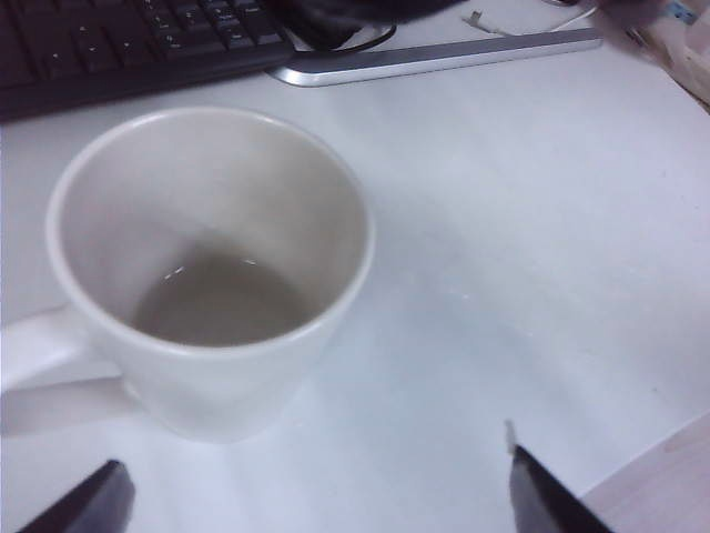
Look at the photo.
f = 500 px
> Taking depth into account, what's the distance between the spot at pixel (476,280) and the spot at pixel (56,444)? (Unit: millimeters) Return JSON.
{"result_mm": 223}
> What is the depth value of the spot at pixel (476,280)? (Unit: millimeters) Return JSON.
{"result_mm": 298}
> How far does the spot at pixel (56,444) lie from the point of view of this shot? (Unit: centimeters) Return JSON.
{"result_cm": 20.6}
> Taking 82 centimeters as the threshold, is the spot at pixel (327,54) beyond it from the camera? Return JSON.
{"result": false}
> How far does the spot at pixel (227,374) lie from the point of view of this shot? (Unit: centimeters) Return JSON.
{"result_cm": 12.8}
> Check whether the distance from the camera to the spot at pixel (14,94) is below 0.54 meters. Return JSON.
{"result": true}
